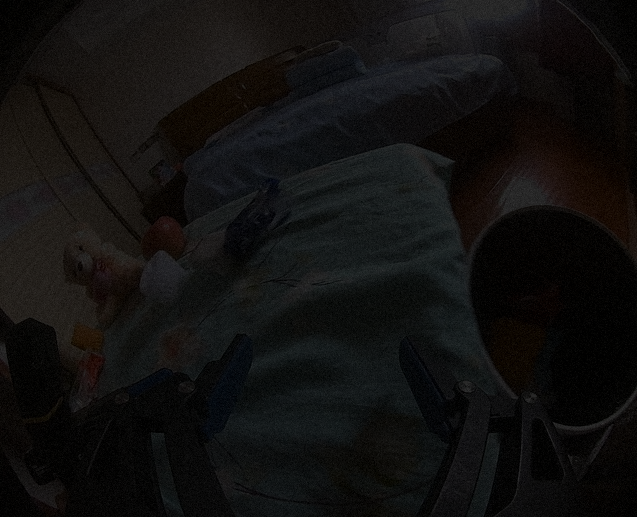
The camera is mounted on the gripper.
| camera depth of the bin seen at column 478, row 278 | 163 millimetres. |
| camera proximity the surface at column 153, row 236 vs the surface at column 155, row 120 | The surface at column 153, row 236. |
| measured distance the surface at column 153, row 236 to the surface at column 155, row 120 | 2302 millimetres. |
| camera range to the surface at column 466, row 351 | 109 millimetres. |
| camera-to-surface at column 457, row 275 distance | 142 millimetres. |
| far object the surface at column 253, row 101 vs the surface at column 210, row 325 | The surface at column 253, row 101. |
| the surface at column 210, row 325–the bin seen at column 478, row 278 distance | 244 millimetres. |
